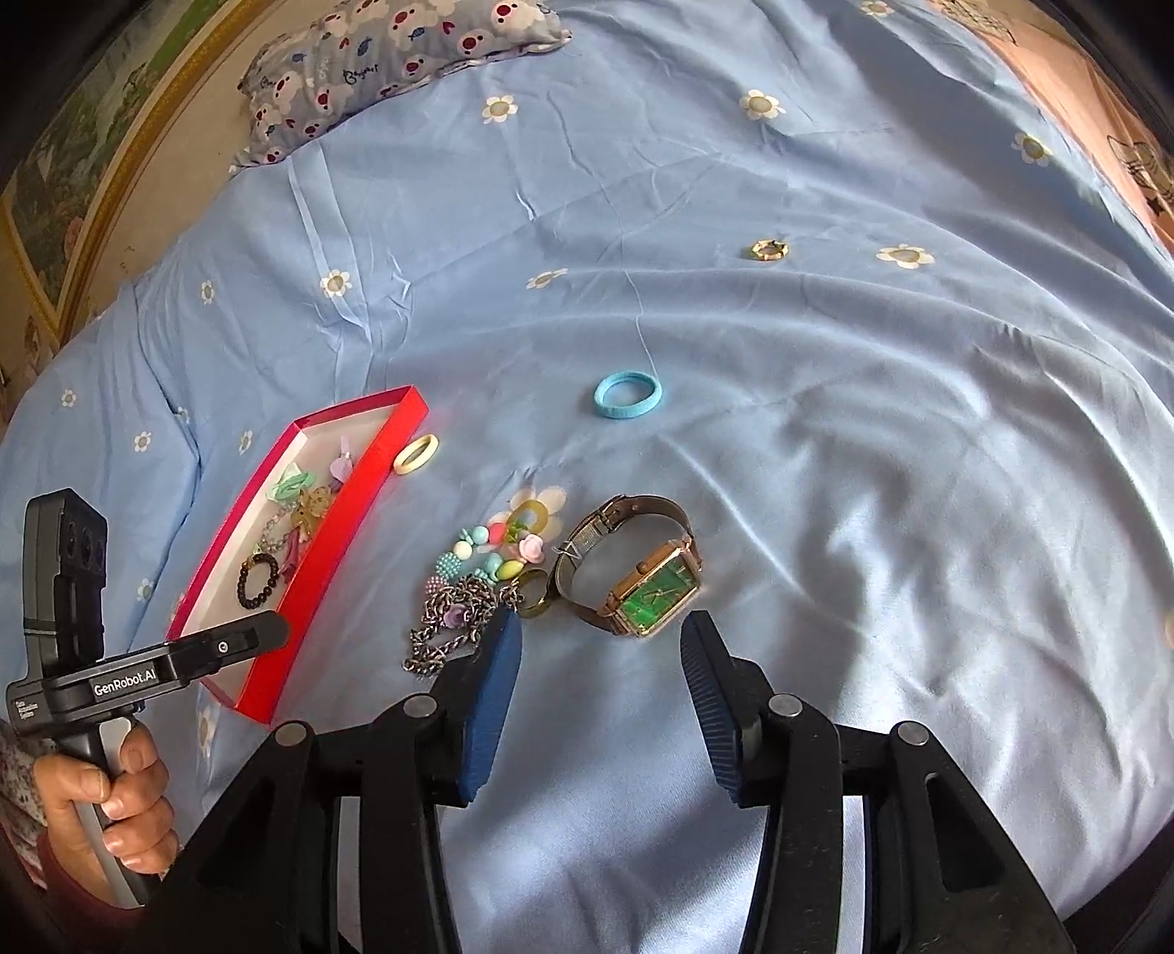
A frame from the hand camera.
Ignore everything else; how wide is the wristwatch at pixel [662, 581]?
5.8 cm.

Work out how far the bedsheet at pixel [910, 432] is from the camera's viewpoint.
15.4 cm.

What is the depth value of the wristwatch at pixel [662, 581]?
14.8 cm.

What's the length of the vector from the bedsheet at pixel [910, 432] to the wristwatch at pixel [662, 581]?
12.3 cm.

